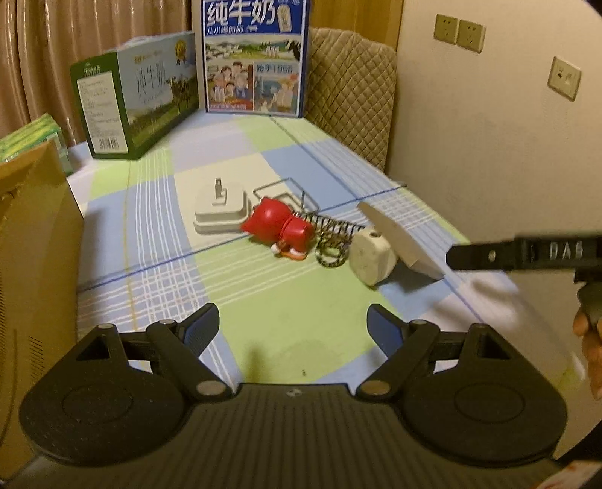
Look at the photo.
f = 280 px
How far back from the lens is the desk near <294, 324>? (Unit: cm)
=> 23.3 cm.
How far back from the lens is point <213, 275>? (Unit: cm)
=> 26.6 cm.
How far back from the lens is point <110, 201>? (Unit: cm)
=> 34.1 cm.
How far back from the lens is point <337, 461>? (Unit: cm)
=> 3.9 cm.
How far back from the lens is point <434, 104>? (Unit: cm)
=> 73.5 cm.
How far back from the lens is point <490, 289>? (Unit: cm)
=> 26.2 cm.
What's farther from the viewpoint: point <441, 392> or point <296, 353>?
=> Point <296, 353>.
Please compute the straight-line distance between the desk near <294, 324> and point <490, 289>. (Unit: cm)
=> 22.8 cm.
